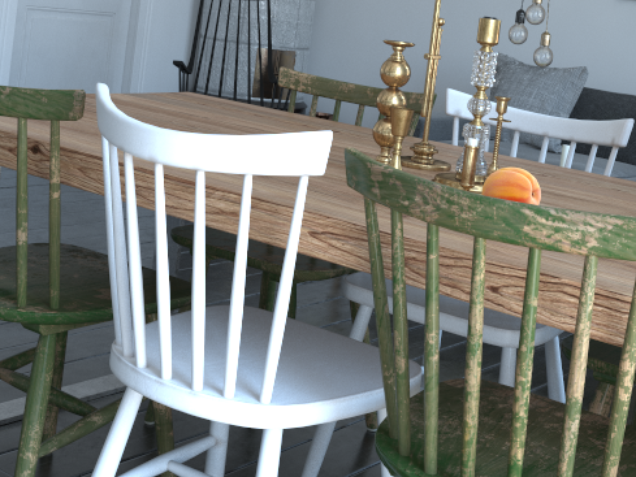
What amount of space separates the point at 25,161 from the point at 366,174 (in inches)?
26.3

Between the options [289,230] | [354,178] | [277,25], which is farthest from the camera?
[277,25]

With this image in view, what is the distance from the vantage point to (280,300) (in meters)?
1.61

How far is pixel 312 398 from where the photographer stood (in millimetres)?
1721

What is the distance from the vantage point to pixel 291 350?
1929 millimetres

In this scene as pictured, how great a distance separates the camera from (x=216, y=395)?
1.68m

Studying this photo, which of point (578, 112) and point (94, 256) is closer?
point (94, 256)

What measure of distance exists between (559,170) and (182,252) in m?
2.23

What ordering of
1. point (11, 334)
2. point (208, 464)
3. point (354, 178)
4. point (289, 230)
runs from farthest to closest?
point (11, 334)
point (208, 464)
point (289, 230)
point (354, 178)

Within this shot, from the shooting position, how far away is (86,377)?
298 cm

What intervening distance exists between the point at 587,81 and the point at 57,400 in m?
4.73

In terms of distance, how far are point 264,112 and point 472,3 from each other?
4139 mm

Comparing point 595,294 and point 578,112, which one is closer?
point 595,294

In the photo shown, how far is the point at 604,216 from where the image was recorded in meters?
1.29

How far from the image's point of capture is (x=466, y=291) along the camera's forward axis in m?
1.49

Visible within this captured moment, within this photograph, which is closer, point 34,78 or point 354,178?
point 354,178

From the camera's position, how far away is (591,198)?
212 cm

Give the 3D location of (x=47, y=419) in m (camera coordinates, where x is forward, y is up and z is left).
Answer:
(2.48, -0.37, 0.56)

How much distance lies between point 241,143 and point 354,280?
950 millimetres

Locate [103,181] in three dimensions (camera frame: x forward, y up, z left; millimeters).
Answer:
(1869, 93, 348)

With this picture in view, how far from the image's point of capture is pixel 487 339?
2.23 meters

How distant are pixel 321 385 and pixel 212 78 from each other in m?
5.46

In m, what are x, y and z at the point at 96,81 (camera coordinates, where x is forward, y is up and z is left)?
(6.82, 0.94, 1.33)
